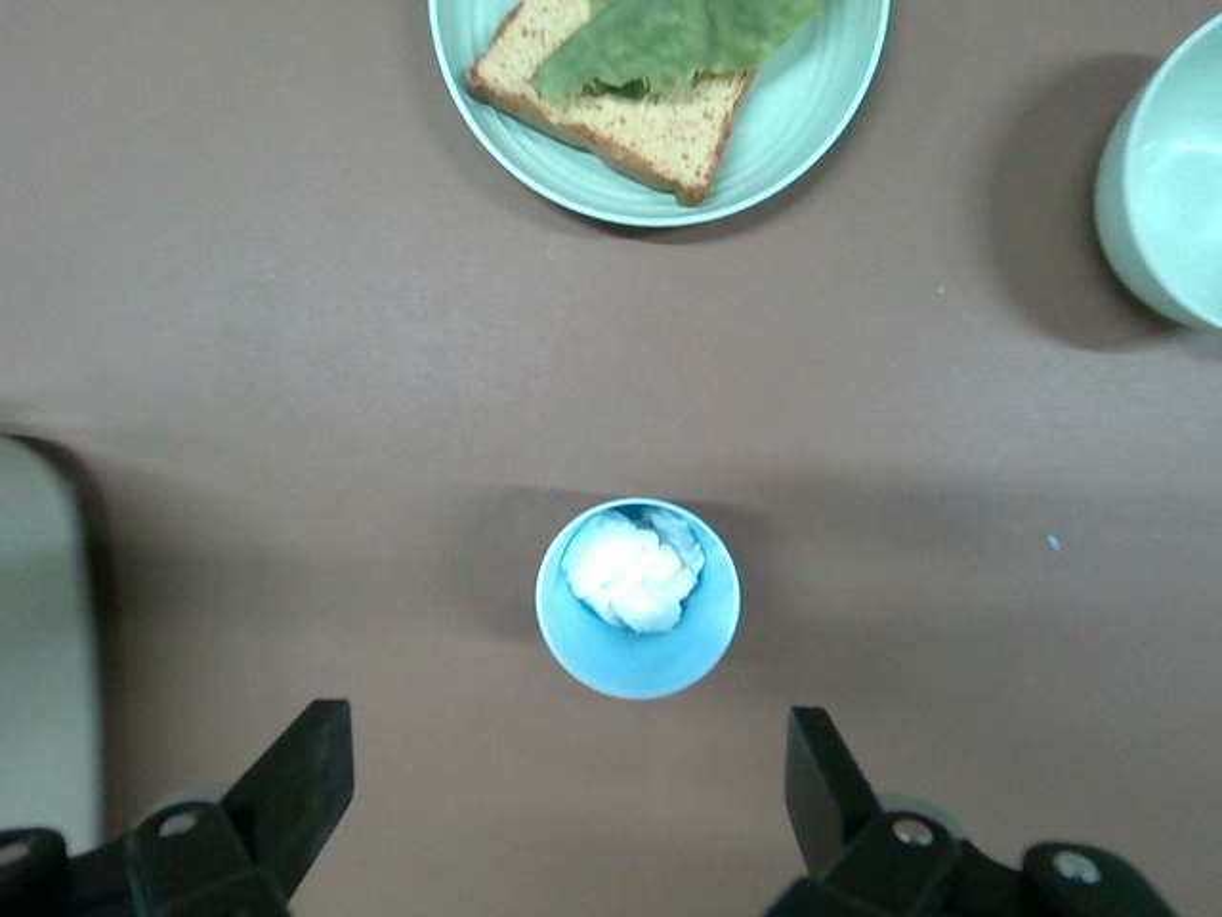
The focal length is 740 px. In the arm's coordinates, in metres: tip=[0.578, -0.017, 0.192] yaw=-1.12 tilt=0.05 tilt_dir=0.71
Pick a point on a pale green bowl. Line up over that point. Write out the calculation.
Pale green bowl: pixel (1159, 170)
Spot straight below the gripper: (598, 598)
Gap right in the image: about 0.255 m
Gap up in the image: about 0.183 m
Image right, in the arm's axes = (cos(yaw), sin(yaw)) = (cos(-1.12), sin(-1.12)) = (0.436, -0.900)
Image up, in the arm's axes = (-sin(yaw), cos(yaw)) = (0.900, 0.436)
Move = gap right * image right + gap up * image up = 0.255 * (0.436, -0.900) + 0.183 * (0.900, 0.436) = (0.276, -0.150) m
New position = tip + move = (0.578, -0.017) + (0.276, -0.150) = (0.854, -0.167) m
Distance to move = sqrt(0.276^2 + (-0.150)^2) = 0.314 m
Lined up before the move (within 0.02 m)? 0.314 >= 0.02, so no
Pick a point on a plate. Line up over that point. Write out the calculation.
Plate: pixel (808, 90)
Spot straight below the gripper: (598, 598)
Gap right in the image: about 0.100 m
Gap up in the image: about 0.225 m
Image right, in the arm's axes = (cos(yaw), sin(yaw)) = (cos(-1.12), sin(-1.12)) = (0.436, -0.900)
Image up, in the arm's axes = (-sin(yaw), cos(yaw)) = (0.900, 0.436)
Move = gap right * image right + gap up * image up = 0.100 * (0.436, -0.900) + 0.225 * (0.900, 0.436) = (0.246, 0.008) m
New position = tip + move = (0.578, -0.017) + (0.246, 0.008) = (0.824, -0.009) m
Distance to move = sqrt(0.246^2 + 0.008^2) = 0.246 m
Lined up before the move (within 0.02 m)? 0.246 >= 0.02, so no
